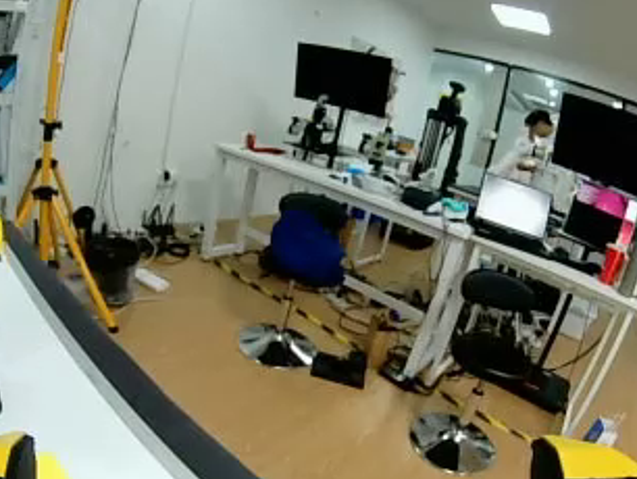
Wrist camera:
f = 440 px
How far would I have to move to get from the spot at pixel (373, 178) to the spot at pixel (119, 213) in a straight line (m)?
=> About 1.694 meters.
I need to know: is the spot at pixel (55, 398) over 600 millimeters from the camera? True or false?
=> False
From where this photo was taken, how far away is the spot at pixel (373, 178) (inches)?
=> Somewhere near 83.5 inches.
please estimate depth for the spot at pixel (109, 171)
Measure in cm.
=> Around 255.3 centimeters.
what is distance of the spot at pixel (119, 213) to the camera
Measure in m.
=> Somewhere near 2.706 meters.
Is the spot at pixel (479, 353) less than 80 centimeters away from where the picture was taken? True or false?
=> False
